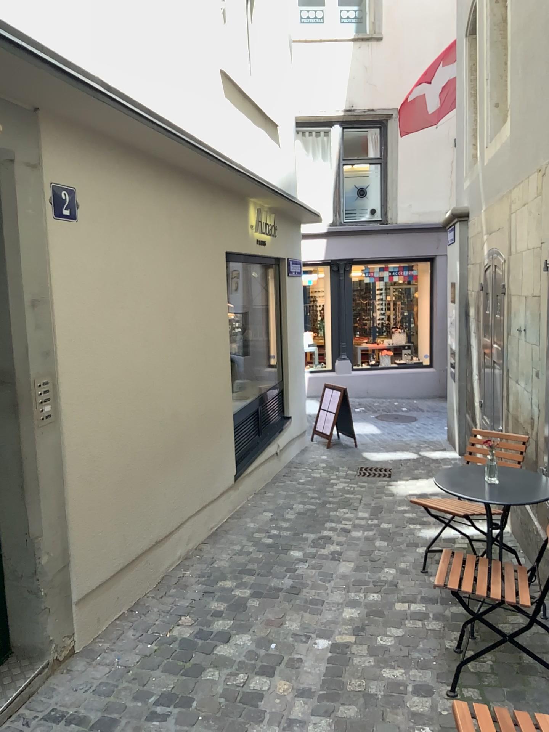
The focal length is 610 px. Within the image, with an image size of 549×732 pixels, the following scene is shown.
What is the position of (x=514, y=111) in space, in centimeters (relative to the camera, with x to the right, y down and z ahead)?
(162, -171, 416)

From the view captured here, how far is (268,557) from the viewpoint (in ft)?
13.6

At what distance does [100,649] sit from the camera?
9.50 feet

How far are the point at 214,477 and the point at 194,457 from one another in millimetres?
468

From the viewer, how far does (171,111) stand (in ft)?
12.9

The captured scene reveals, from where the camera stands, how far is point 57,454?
2.63 metres

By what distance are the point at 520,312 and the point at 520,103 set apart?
1.42 meters

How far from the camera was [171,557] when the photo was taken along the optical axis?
3924 millimetres

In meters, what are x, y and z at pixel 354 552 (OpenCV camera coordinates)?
(0.55, 1.30, 4.24)

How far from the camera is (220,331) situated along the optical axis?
4754 mm

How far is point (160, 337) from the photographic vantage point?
12.2 ft

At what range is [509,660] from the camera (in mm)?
2750

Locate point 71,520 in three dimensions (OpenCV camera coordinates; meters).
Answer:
(-0.92, 0.71, 2.76)

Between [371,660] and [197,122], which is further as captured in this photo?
[197,122]

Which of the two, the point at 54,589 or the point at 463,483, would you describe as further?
the point at 463,483

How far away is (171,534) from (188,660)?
1.21m

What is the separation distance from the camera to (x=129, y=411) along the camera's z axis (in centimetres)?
334

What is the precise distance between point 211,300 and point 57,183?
2.03 m

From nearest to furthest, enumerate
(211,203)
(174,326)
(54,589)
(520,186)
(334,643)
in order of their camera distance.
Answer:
1. (54,589)
2. (334,643)
3. (174,326)
4. (520,186)
5. (211,203)

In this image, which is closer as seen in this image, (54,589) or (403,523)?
(54,589)

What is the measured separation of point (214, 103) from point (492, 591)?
3.97m

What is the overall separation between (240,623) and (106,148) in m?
2.53

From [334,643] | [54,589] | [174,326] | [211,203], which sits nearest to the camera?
[54,589]
